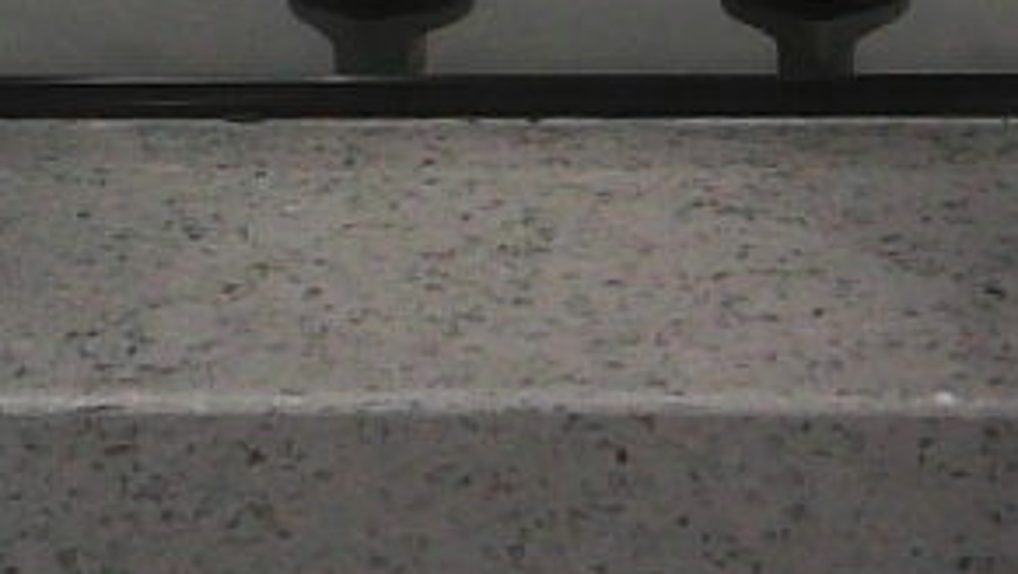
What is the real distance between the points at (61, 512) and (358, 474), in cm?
4.2
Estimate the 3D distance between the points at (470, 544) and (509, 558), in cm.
0.6
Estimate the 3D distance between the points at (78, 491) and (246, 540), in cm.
2.4
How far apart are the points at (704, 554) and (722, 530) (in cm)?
0.5
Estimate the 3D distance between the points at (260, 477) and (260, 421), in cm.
0.9
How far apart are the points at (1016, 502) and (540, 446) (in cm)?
6.6
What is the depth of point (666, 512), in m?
0.237
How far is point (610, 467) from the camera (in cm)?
23.4
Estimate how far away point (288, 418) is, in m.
0.232
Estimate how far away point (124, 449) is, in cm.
23.4
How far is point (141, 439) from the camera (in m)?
0.234
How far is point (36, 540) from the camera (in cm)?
24.1
